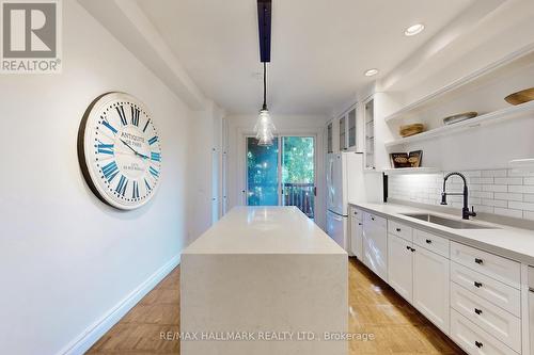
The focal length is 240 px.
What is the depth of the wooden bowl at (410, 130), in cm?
289.3
